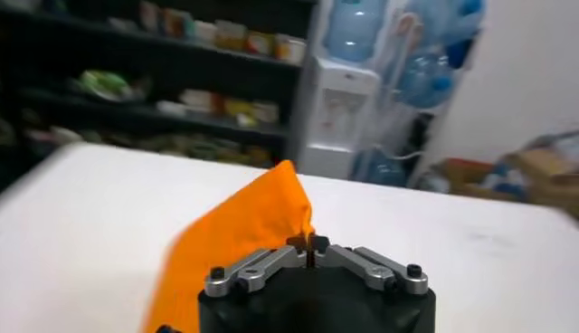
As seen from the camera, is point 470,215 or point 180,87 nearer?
point 470,215

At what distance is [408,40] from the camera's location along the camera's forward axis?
1.454m

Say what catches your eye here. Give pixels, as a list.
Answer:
- bright orange soft-fabric T-shirt (236, 233)

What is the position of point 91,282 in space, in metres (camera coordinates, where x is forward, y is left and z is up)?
(0.371, 0.253, -0.143)

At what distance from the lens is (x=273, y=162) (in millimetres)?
1947

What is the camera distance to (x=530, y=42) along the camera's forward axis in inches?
69.16

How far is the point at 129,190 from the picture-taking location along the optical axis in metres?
0.528

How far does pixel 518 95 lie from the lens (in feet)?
6.369

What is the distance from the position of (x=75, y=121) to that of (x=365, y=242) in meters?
1.893

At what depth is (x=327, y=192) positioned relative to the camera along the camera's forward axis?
64.8 cm

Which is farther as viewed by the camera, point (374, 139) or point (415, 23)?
point (374, 139)

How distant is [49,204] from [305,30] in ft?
4.943

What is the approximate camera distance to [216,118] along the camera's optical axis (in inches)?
64.71

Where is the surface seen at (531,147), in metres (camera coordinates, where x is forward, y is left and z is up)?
(2.142, -1.743, 0.155)

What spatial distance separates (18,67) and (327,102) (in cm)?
162.5

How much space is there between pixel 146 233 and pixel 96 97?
4.592 feet

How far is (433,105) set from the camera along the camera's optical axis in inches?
59.36

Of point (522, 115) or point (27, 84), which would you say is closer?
point (27, 84)
